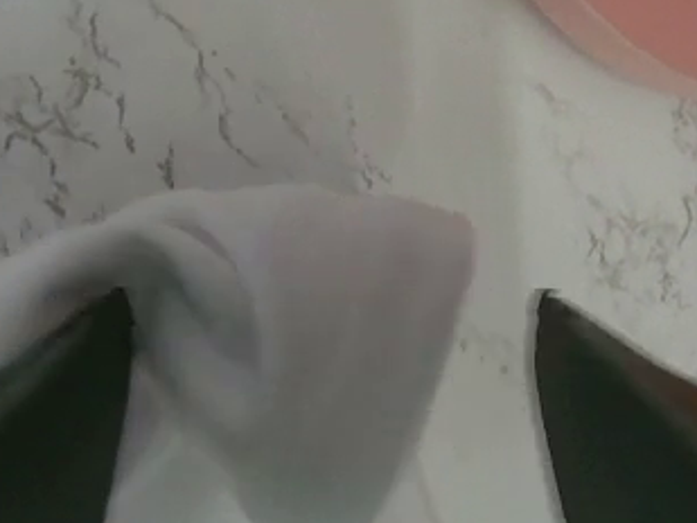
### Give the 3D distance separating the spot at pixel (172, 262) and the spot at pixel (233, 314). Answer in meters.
0.016 metres

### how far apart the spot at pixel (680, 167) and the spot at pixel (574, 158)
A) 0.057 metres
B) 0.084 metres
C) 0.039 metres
C

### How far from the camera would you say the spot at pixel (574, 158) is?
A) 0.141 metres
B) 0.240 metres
B

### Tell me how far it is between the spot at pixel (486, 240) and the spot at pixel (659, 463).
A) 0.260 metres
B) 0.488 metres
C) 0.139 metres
C

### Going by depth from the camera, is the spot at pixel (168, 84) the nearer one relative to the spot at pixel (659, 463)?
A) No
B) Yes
A

